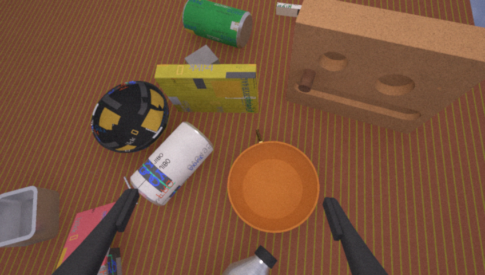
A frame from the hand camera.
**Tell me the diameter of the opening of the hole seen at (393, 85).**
~1.8 in

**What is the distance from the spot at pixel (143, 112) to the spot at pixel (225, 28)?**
~8.4 in

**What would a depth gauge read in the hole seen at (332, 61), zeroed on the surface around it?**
~0.7 in

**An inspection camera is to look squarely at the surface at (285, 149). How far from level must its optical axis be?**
~25 degrees

